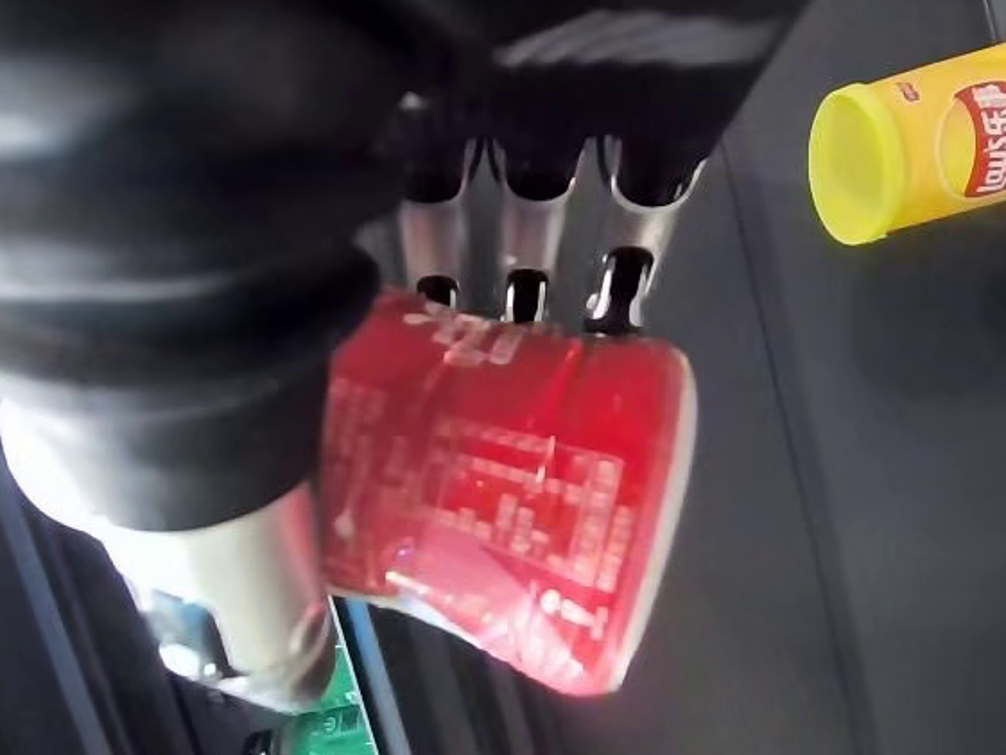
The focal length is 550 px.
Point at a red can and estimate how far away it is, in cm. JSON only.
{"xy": [508, 459], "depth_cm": 9.0}
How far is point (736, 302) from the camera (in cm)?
44.3
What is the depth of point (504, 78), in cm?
6.7
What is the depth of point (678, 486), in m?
0.09
